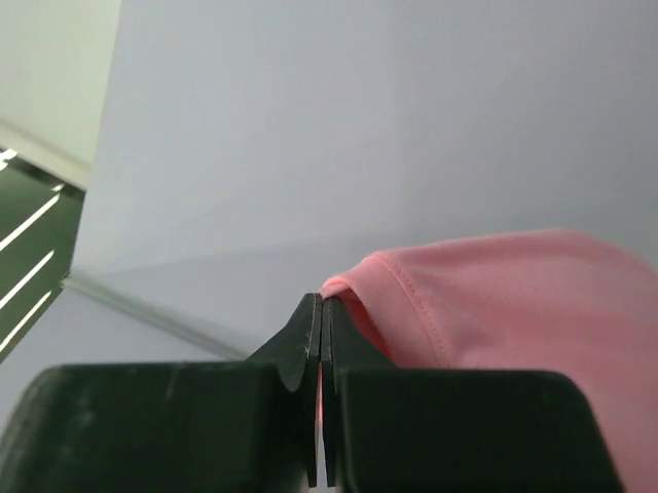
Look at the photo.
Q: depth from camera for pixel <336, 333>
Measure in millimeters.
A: about 95 mm
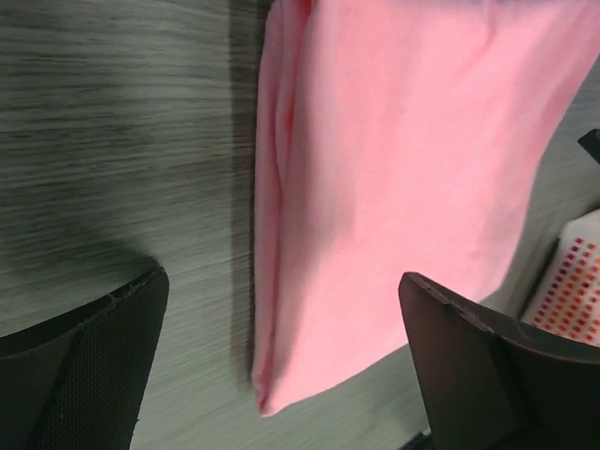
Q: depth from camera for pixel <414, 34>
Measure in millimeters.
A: about 148 mm
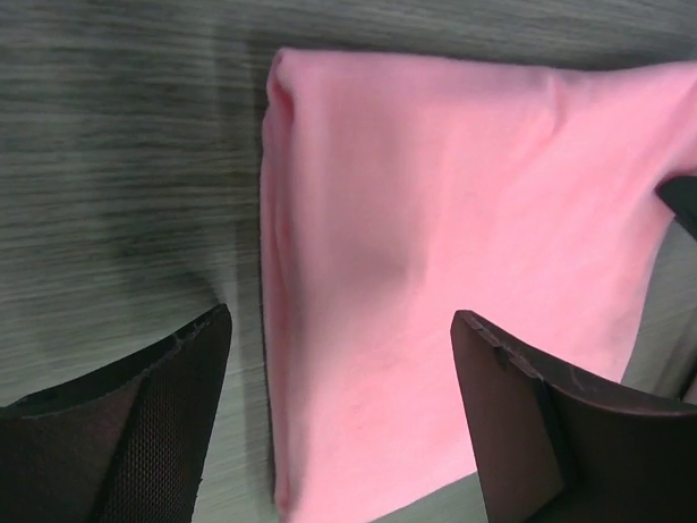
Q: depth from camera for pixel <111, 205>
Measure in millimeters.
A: about 124 mm
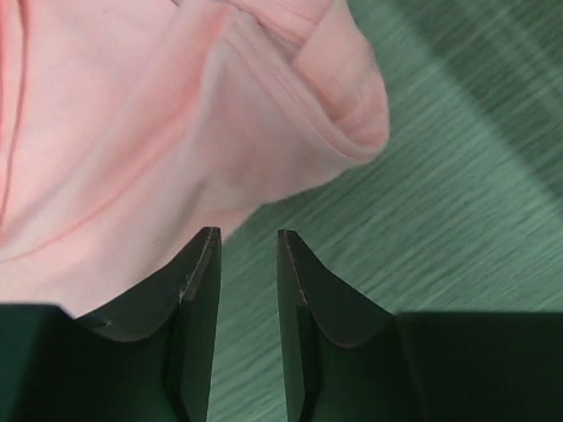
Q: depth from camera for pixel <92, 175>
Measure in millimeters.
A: about 189 mm
